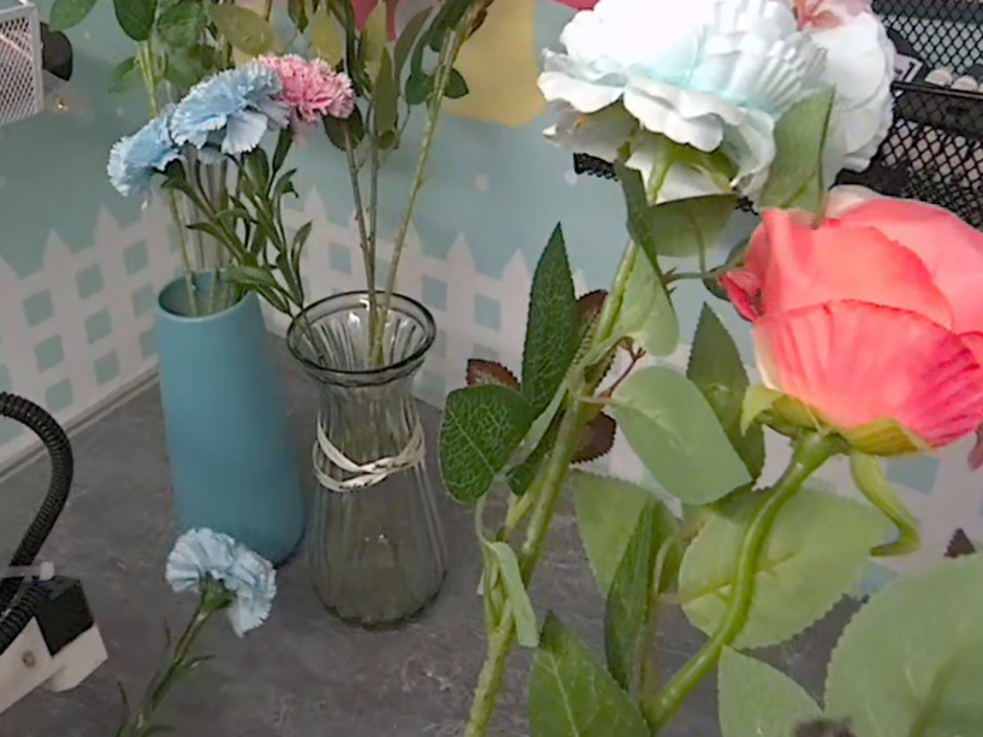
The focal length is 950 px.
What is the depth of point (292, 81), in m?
0.599
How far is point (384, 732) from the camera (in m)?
0.625
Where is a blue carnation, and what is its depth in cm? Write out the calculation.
Pixel: (223, 576)
Edge pixels: (176, 542), (269, 609)
Apparent size = sqrt((269 - 176)^2 + (609 - 542)^2) = 115 px
True size: about 7.6 cm
Depth = focal length * true size / apparent size = 950 * 7.6 / 115 = 62.8 cm
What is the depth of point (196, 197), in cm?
62.2
